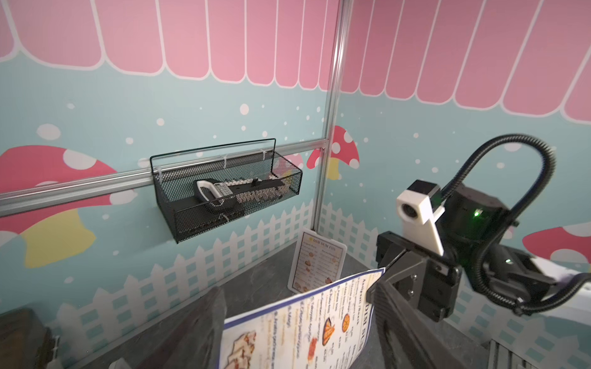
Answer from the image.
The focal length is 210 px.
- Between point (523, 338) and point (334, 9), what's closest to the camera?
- point (523, 338)
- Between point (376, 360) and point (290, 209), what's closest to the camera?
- point (376, 360)
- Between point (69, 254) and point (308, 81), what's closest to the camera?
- point (69, 254)
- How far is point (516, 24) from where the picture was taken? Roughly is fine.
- 49 cm
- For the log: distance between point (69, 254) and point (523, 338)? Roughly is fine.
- 118 cm
